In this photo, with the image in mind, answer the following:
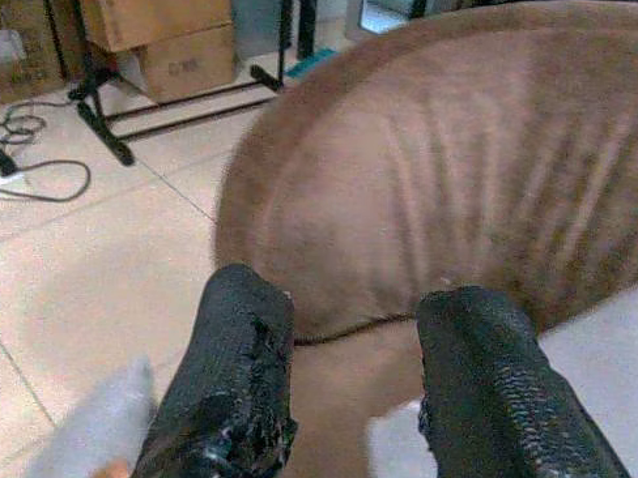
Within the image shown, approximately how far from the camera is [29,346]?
102.0 centimetres

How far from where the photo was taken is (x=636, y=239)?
1.742 ft

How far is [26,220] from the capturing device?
129.3cm

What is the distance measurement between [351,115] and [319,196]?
0.086 m

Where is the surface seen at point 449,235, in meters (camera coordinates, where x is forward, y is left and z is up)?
(0.589, -0.145, 0.003)

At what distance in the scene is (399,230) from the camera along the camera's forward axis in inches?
22.67

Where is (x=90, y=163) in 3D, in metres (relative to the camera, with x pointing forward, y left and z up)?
(1.483, 0.640, 0.210)

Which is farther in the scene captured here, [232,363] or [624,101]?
[624,101]

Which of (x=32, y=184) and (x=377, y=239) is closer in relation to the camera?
(x=377, y=239)

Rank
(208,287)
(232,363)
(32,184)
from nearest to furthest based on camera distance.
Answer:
1. (232,363)
2. (208,287)
3. (32,184)

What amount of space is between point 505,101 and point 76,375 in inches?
34.43

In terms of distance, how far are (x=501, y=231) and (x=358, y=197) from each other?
0.170m

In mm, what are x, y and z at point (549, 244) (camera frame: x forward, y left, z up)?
(569, -250, -7)

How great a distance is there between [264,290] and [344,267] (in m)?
0.483

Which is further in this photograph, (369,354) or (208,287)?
(369,354)

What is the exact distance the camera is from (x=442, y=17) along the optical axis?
0.593m

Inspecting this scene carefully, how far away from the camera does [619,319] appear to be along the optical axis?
0.363 m

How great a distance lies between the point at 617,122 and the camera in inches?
20.75

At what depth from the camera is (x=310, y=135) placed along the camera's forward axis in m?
0.517

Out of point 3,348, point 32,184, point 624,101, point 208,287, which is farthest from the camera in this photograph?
point 32,184

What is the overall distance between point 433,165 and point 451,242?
93mm

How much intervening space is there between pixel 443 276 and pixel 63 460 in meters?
0.449

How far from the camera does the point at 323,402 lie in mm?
543
